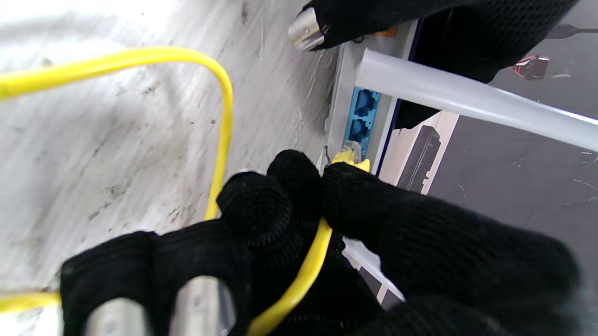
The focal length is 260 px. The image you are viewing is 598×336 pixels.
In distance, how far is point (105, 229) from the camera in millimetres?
102

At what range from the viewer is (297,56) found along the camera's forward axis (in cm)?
17.7

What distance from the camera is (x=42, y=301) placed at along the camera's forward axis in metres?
0.090

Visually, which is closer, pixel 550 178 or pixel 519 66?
pixel 550 178

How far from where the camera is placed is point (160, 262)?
0.066 meters

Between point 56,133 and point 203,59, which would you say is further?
point 203,59

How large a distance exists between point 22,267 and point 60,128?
4.8cm

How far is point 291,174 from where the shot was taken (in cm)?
9.8

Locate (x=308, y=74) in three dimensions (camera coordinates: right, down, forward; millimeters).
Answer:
(10, -72, 195)

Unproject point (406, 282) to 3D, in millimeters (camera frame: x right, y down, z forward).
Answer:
(27, 28, 63)

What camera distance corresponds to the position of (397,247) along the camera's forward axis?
0.065 metres

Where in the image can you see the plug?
(348, 153)

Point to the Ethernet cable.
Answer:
(227, 116)

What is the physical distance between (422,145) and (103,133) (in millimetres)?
590

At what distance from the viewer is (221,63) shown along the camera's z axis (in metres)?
0.127

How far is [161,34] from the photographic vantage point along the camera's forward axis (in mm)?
100

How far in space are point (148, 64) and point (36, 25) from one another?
3.3cm

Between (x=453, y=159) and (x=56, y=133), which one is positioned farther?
(x=453, y=159)

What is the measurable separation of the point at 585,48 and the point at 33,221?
0.843 meters
